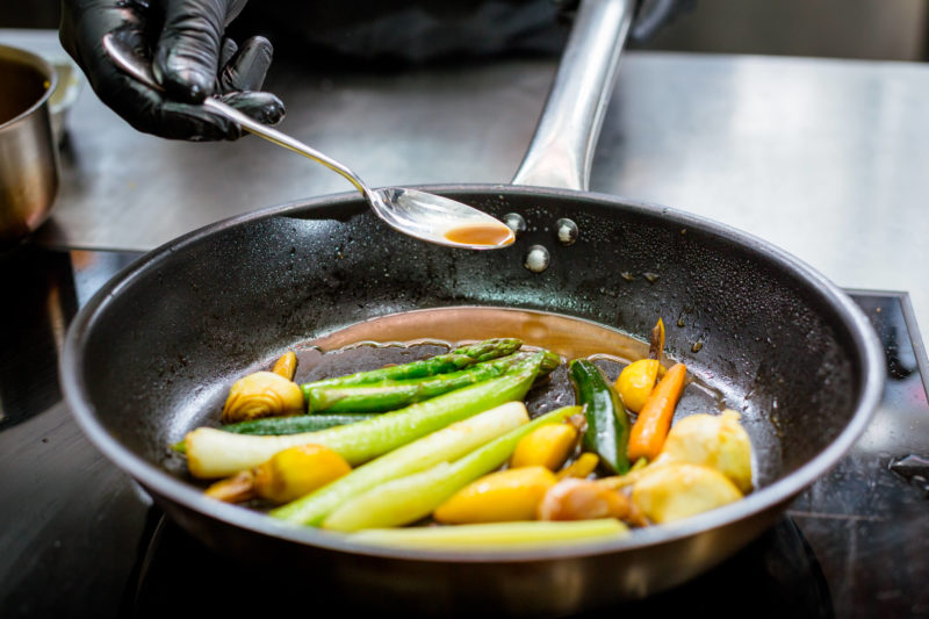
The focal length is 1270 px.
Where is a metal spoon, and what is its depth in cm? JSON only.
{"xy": [382, 202], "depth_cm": 53.9}
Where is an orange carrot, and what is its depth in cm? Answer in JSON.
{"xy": [656, 415], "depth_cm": 47.5}
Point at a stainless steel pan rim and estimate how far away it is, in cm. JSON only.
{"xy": [577, 551], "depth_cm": 35.2}
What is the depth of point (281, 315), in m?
0.555
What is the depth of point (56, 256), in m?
0.624
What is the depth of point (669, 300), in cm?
54.9
